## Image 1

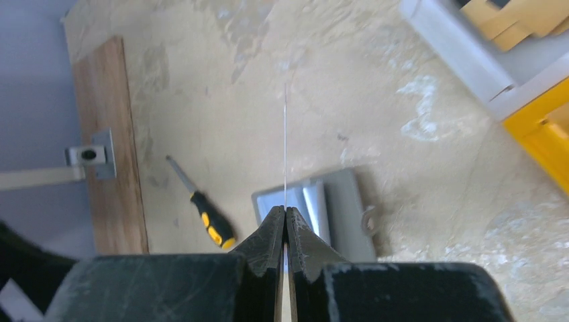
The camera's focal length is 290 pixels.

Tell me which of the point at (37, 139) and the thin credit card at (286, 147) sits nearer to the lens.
The thin credit card at (286, 147).
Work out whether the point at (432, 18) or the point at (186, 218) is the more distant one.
The point at (186, 218).
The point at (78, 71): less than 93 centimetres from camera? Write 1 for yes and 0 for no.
1
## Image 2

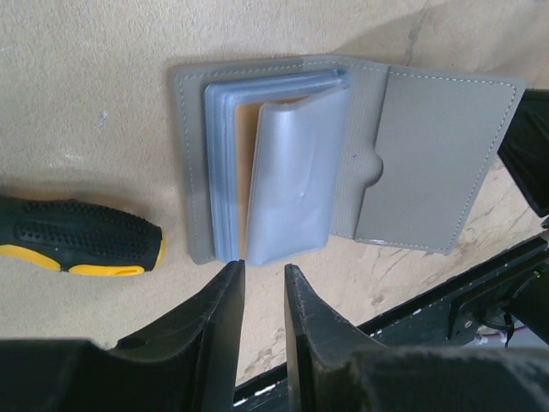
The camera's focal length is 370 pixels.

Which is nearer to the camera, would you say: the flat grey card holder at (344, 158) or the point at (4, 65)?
The point at (4, 65).
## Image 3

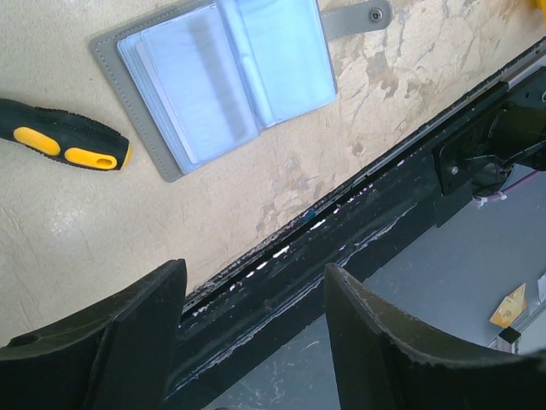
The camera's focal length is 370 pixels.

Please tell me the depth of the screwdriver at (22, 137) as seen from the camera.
19.9 centimetres.
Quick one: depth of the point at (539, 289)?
71.6 centimetres.
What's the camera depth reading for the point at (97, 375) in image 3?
6.9 centimetres.
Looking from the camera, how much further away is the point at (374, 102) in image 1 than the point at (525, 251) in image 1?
5.9 centimetres.
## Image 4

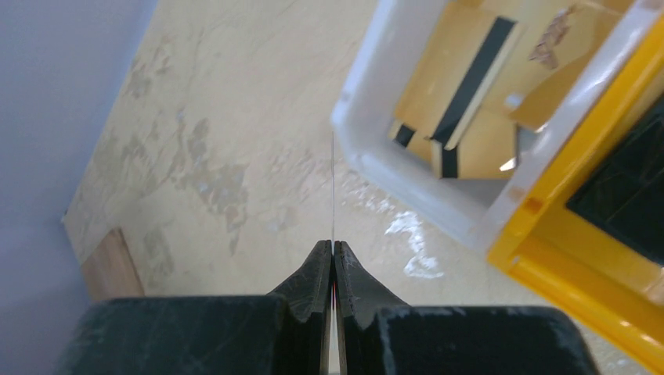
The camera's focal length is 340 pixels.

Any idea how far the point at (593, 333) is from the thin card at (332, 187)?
22.2 centimetres.
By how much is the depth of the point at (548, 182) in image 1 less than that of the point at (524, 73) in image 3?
21.6 centimetres.
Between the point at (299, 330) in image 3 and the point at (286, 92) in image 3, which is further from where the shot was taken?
The point at (299, 330) in image 3.
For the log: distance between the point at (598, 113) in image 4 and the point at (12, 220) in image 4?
99.4 centimetres.
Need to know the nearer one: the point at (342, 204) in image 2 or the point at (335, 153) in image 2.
The point at (335, 153) in image 2.
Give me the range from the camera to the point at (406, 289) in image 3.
48.0 centimetres.
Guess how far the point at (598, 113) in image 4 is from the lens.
14.1 centimetres.
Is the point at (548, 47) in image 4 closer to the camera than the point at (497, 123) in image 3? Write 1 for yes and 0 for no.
1
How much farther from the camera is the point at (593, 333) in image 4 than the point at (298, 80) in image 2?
6.0 centimetres.
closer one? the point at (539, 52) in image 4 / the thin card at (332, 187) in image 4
The point at (539, 52) in image 4.
